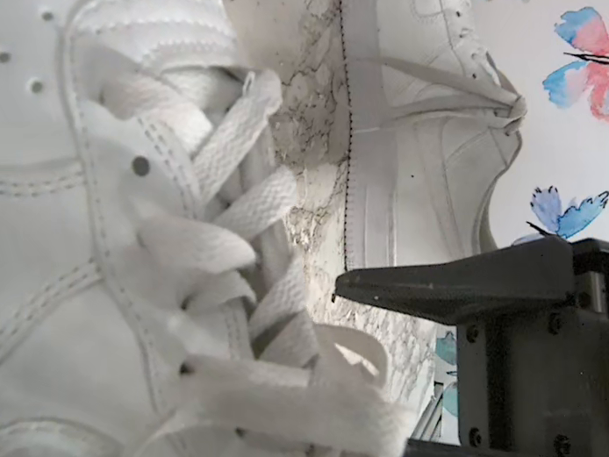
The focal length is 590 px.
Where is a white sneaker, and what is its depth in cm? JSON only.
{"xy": [436, 109], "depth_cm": 38.2}
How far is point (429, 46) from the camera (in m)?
0.378
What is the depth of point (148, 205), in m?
0.112
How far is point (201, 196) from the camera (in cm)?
12.0
